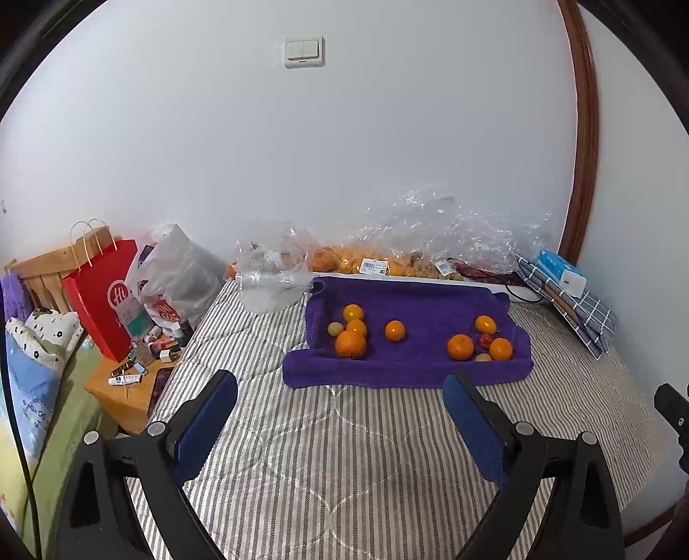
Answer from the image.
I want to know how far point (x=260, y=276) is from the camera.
about 43.5 cm
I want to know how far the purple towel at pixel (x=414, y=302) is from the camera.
about 48.5 cm
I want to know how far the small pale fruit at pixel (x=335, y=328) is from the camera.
about 39.9 cm
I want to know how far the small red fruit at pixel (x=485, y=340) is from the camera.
about 37.2 cm
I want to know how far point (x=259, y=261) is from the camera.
about 45.5 cm
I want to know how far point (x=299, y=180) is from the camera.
about 55.9 cm
